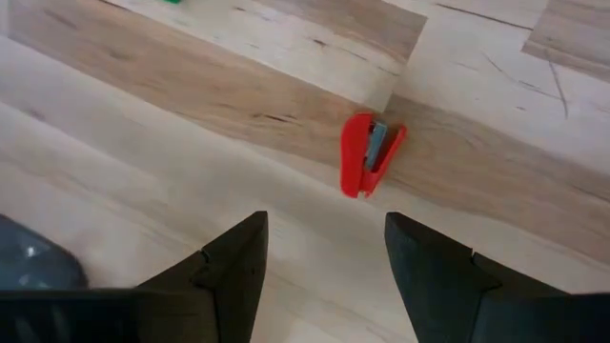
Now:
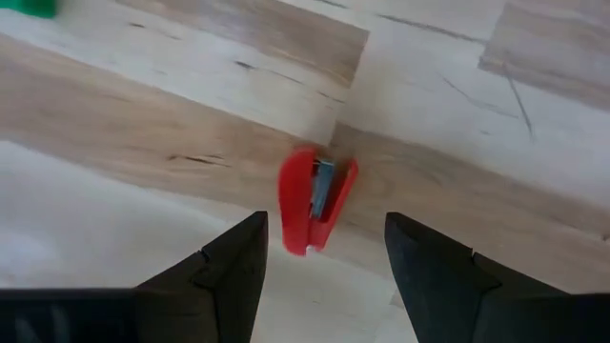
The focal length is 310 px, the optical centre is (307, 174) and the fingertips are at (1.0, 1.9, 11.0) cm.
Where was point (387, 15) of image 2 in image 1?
[445, 4]
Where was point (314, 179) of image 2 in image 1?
[369, 137]
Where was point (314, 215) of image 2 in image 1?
[367, 166]
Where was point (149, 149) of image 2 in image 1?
[237, 107]
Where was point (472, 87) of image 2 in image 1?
[513, 67]
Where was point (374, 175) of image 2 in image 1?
[420, 138]
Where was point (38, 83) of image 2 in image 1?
[163, 53]
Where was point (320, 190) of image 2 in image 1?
[373, 147]
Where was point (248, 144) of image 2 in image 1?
[317, 107]
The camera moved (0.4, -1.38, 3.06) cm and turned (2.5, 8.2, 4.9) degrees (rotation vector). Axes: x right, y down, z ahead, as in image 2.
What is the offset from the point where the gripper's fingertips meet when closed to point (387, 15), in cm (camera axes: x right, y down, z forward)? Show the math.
Same point in image 1: (445, 4)
Lens distortion: small, but the shift is too small to rely on once the turn is undone
Estimated depth ≈ 10.7 cm
Right of the camera = (x - centre x) * depth / focal length = (387 - 307) * 10.7 / 310 = 2.8 cm
Down from the camera = (y - centre y) * depth / focal length = (15 - 174) * 10.7 / 310 = -5.5 cm
From the fingertips = (right, down, depth) - fingertips = (2.8, -5.5, 10.7) - (1.0, 1.9, 11.0) = (1.8, -7.4, -0.3) cm
Between the fingers? no
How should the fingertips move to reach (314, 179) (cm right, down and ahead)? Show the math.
Same point in image 1: (369, 137)
Lens distortion: small
Corrected for the turn = (369, 137) rotated by (-2.5, -8.2, -4.9) degrees = (321, 148)
Shift in y = 148 - 179 = -31 px
Pixels from centre = 148 - 174 = -26 px
Depth = (focal length * move down - pixels from centre * move ahead) / shift = (310 * (-1.38) - (-26) * 3.06) / (-31) = (-427.8 - (-79.56)) / (-31) = -348.24 / (-31) = 11.2 cm
Right of the camera = (x - centre x) * depth / focal length = (314 - 307) * 11.2 / 310 = 0.3 cm
Down from the camera = (y - centre y) * depth / focal length = (179 - 174) * 11.2 / 310 = 0.2 cm
From the fingertips = (right, down, depth) - fingertips = (0.3, 0.2, 11.2) - (1.0, 1.9, 11.0) = (-0.7, -1.7, 0.2) cm
Between the fingers? maybe
